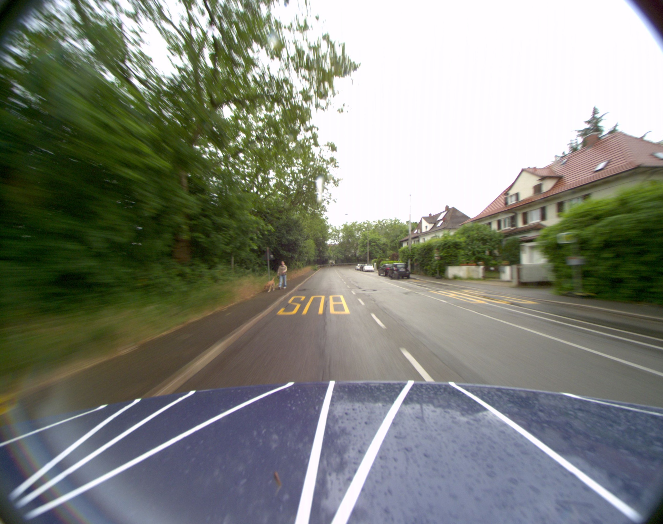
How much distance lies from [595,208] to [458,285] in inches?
314

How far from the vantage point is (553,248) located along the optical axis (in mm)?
9717

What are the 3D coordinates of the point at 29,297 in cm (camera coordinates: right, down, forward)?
(-569, 61, 437)

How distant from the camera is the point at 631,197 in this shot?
24.9 ft

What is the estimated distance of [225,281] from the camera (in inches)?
392

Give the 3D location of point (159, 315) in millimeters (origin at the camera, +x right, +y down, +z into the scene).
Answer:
(-4576, 1330, 6149)

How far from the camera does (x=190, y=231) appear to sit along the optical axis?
9.92 meters

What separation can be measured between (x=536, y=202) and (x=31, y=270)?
31.3 meters

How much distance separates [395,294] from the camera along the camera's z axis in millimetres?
11911

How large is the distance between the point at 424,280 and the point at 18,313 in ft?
69.9

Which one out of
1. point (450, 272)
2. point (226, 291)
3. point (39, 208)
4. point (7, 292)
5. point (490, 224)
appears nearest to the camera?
point (7, 292)

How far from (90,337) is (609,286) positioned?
14.7 metres

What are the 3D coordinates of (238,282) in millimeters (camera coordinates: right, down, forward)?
(-4763, 891, 11742)

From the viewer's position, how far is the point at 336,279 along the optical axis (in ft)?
77.7

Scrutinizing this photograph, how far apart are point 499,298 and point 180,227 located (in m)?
13.1

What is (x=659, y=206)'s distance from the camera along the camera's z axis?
663 centimetres

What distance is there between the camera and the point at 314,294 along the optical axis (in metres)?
12.7

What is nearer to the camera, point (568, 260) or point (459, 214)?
point (568, 260)

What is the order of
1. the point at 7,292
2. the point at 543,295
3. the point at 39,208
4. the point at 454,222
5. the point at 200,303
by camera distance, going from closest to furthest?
the point at 7,292
the point at 39,208
the point at 200,303
the point at 543,295
the point at 454,222

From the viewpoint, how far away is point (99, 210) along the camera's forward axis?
4.93m

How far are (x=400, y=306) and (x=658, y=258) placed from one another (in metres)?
7.46

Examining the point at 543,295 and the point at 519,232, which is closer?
the point at 543,295

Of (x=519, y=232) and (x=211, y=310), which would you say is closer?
(x=211, y=310)
